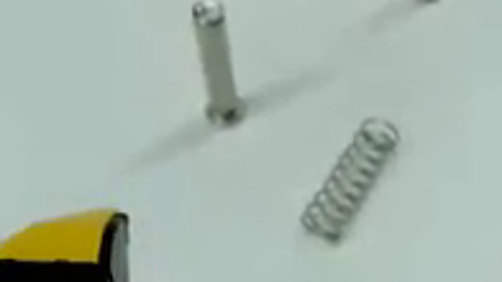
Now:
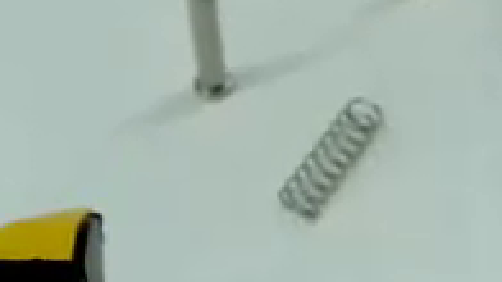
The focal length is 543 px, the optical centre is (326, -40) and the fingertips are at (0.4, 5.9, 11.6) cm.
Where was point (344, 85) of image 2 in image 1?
[358, 105]
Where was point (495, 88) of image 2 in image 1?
out of view
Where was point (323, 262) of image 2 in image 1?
out of view
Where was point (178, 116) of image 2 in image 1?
[190, 145]
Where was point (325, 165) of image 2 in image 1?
[345, 187]
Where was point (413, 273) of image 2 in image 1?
out of view
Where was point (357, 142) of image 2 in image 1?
[375, 161]
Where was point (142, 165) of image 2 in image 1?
[159, 194]
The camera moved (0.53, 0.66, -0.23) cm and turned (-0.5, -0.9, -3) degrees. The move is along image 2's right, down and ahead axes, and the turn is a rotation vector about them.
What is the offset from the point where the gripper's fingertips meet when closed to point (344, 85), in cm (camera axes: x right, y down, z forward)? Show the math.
Same point in image 1: (358, 105)
Lens distortion: small
Without the rotation = (358, 105) rotated by (0.5, 0.9, 3) degrees = (359, 102)
Disparity in y = 102 - 85 = 17 px
Pixels from centre = 102 - (-40) = 142 px
Depth = (focal length × move down - pixels from centre × move ahead) / disparity = (543 × 0.66 - 142 × (-0.23)) / 17 = (358.38 - (-32.66)) / 17 = 391.04 / 17 = 23.0 cm
Right of the camera = (x - centre x) × depth / focal length = (344 - 326) × 23.0 / 543 = 0.8 cm
Down from the camera = (y - centre y) × depth / focal length = (85 - (-40)) × 23.0 / 543 = 5.3 cm
From the fingertips = (right, down, depth) - fingertips = (0.8, 5.3, 23.0) - (0.4, 5.9, 11.6) = (0.4, -0.6, 11.4) cm
Between the fingers? no
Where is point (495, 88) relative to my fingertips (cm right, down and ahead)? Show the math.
Same point in image 1: out of view, so can't triangulate
Estimated depth ≈ 23.3 cm
Right of the camera ≈ 7.6 cm
Down from the camera ≈ 5.8 cm
From the fingertips = (right, down, depth) - fingertips = (7.6, 5.8, 23.3) - (0.4, 5.9, 11.6) = (7.2, -0.1, 11.7) cm
Between the fingers? no
